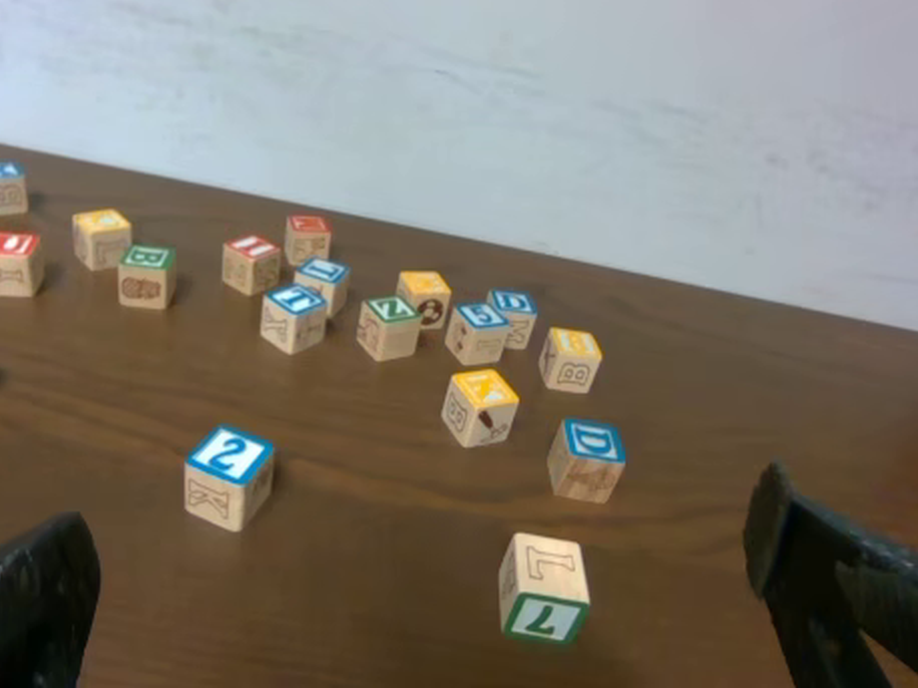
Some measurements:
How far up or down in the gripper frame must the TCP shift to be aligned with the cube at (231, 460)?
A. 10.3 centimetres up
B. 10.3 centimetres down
B.
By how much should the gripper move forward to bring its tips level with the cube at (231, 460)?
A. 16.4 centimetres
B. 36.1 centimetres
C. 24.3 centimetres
A.
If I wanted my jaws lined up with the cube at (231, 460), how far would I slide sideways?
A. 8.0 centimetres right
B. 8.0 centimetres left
B.
